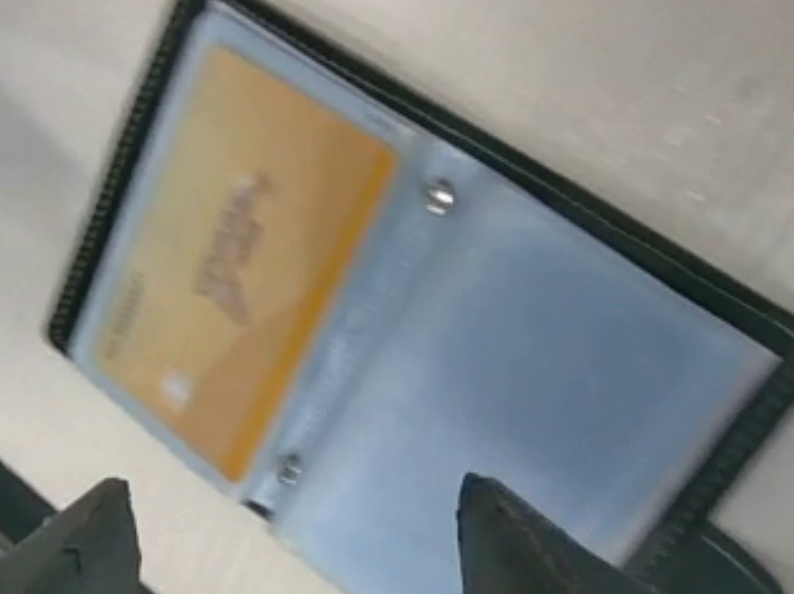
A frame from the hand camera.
Input: Between the tan credit card and the card holder located at <360, 307>, which one is actually bigger?
Output: the card holder
Input: Going by the picture alone, is the tan credit card up or down from the card holder located at <360, 307>? One word.
Output: up
